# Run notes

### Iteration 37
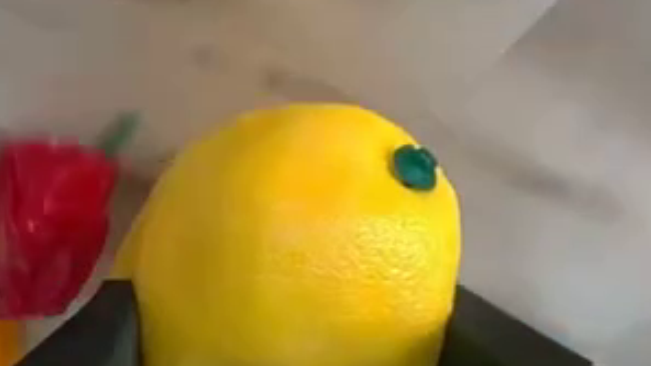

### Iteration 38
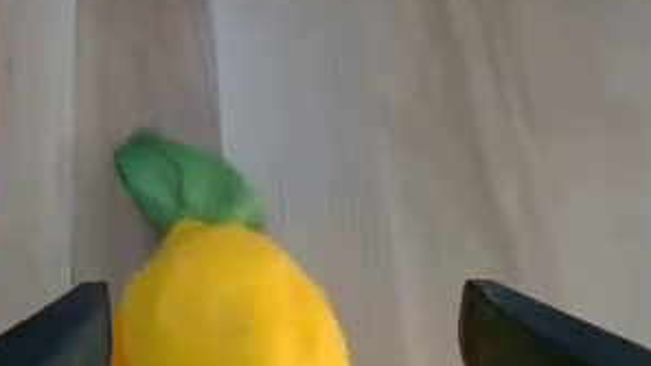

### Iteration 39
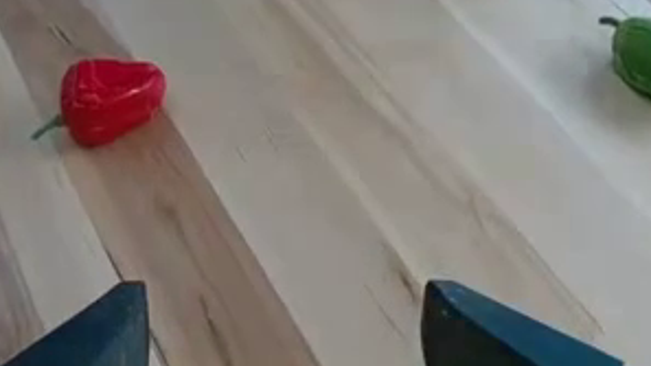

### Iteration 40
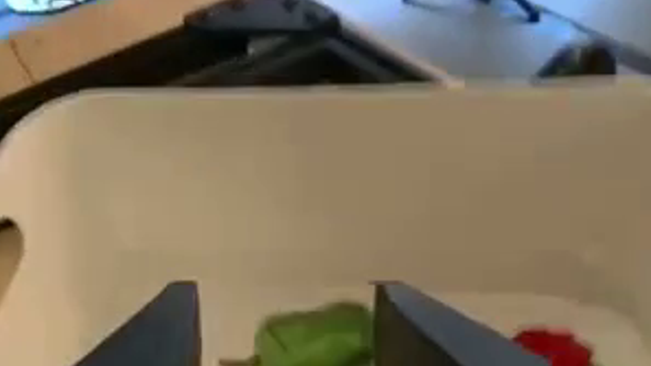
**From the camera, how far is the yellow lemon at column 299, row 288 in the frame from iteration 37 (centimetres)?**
That's 8.8 cm.

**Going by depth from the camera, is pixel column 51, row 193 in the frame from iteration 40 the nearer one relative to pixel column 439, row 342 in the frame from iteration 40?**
No

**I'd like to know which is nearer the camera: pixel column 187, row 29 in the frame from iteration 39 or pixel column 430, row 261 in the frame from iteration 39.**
Pixel column 430, row 261 in the frame from iteration 39 is closest.

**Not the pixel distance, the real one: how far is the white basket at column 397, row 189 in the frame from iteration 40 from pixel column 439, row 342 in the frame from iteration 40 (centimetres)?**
Around 13.0 cm, point to point.

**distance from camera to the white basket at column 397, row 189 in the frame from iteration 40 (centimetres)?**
Approximately 21.3 cm.

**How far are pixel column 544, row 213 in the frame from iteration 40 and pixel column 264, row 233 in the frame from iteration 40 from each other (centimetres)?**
I get 8.4 cm.

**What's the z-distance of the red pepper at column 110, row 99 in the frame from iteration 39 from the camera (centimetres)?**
The camera is 24.4 cm from the red pepper at column 110, row 99 in the frame from iteration 39.

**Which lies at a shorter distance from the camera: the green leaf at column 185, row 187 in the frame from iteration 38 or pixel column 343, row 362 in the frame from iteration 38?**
I'd say pixel column 343, row 362 in the frame from iteration 38.

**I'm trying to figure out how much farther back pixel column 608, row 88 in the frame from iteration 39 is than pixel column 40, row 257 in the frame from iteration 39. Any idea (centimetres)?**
8.3 cm.

